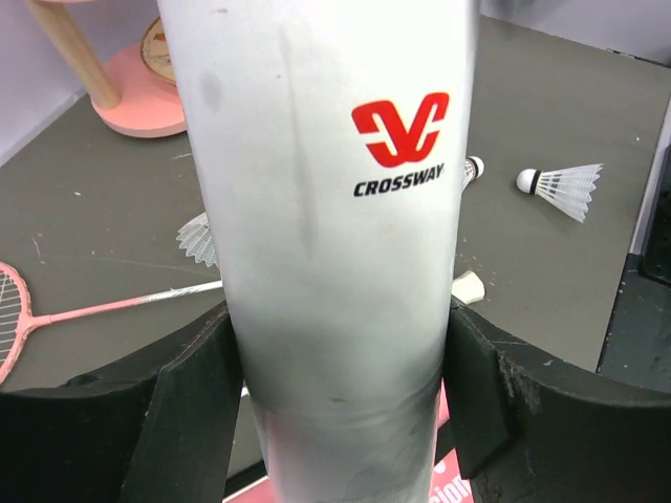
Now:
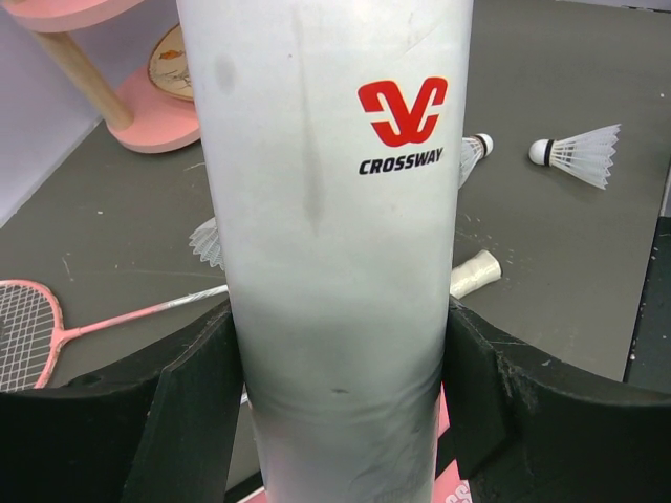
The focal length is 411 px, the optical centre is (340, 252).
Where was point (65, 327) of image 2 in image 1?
[33, 313]
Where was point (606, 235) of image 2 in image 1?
[581, 266]
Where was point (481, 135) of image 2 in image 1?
[474, 158]
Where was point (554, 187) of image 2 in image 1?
[536, 215]
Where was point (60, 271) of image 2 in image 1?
[30, 253]
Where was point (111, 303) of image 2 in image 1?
[86, 291]
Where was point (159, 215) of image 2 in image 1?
[143, 203]
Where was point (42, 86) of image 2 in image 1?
[21, 51]
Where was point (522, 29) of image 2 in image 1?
[517, 58]
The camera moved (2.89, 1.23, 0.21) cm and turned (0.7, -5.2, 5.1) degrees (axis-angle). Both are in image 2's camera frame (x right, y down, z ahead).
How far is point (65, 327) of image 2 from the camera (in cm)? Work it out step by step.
Same point in image 1: (33, 313)
Lens distortion: small
With the camera's turn undone = (33, 313) rotated by (-0.7, 5.2, -5.1) degrees = (93, 338)
Parallax in x = 93 - 65 = 28 px
Pixels from centre = 93 - 340 = -247 px
Depth = (focal length * move right - pixels from centre * move ahead) / parallax = (411 * 2.89 - (-247) * 0.21) / 28 = (1187.79 - (-51.87)) / 28 = 1239.66 / 28 = 44.3 cm
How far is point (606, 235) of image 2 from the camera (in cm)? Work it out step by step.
Same point in image 1: (581, 266)
Lens distortion: small
With the camera's turn undone = (581, 266) rotated by (-0.7, 5.2, -5.1) degrees = (635, 248)
Parallax in x = 635 - 606 = 29 px
Pixels from centre = 635 - 340 = 295 px
Depth = (focal length * move right - pixels from centre * move ahead) / parallax = (411 * 2.89 - 295 * 0.21) / 29 = (1187.79 - 61.95) / 29 = 1125.84 / 29 = 38.8 cm
